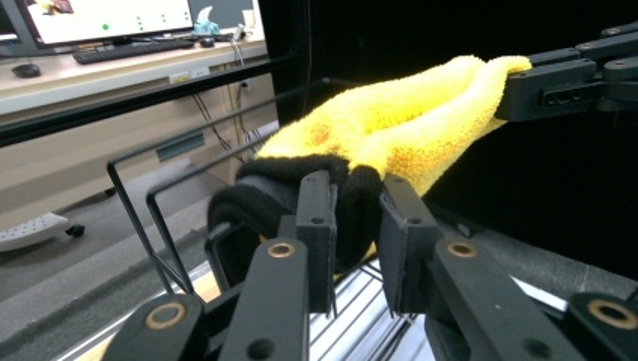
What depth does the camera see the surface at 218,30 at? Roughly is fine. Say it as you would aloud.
one hundred sixty-four centimetres
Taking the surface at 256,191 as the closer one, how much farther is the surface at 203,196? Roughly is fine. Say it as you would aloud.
one hundred sixty-three centimetres
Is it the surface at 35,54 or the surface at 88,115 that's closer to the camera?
the surface at 88,115
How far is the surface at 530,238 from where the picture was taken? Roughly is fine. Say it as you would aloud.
one hundred seventeen centimetres
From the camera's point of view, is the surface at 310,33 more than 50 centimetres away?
yes
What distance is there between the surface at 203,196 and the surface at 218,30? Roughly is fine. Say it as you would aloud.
eighty-five centimetres
